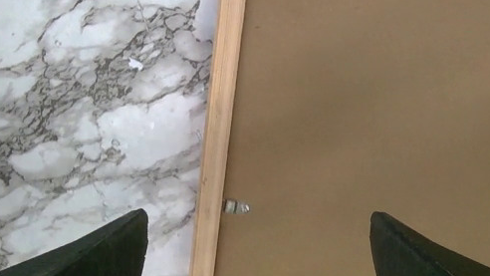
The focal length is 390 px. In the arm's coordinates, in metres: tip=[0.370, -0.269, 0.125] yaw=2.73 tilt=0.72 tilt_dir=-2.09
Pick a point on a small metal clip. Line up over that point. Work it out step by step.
Small metal clip: pixel (231, 206)
Going straight down, the gripper lands at: (250, 176)
Error right in the picture ≈ -0.012 m
Error up in the picture ≈ -0.020 m
Picture right, in the arm's axes = (cos(yaw), sin(yaw)) = (cos(2.73), sin(2.73)) = (-0.916, 0.400)
Picture up, in the arm's axes = (-sin(yaw), cos(yaw)) = (-0.400, -0.916)
Move = error right * picture right + error up * picture up = -0.012 * (-0.916, 0.400) + (-0.020) * (-0.400, -0.916) = (0.019, 0.014) m
New position = tip + move = (0.370, -0.269) + (0.019, 0.014) = (0.389, -0.255) m
Distance to move = sqrt(0.019^2 + 0.014^2) = 0.024 m
Lined up before moving (within 0.02 m)? 0.024 >= 0.02, so no
